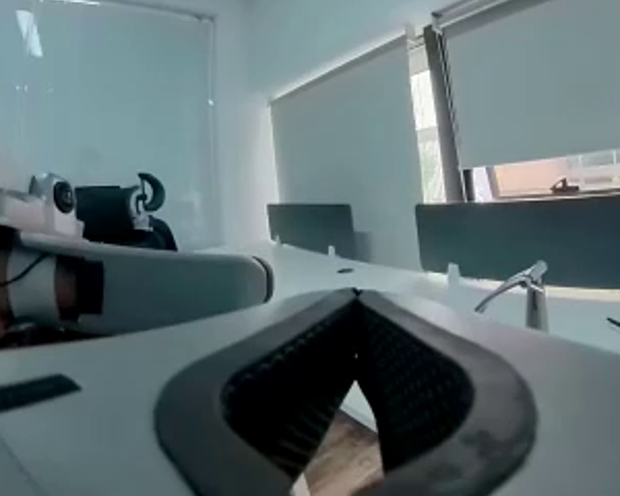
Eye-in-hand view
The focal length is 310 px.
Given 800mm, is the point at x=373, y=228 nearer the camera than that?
no

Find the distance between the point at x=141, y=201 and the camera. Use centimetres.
Roughly 145.0cm.

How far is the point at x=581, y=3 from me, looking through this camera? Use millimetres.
537mm or so.

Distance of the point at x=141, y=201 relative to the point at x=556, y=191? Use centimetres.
roughly 189.3cm

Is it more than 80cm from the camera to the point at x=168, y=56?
yes

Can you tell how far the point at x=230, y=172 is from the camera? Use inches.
82.1in, roughly.

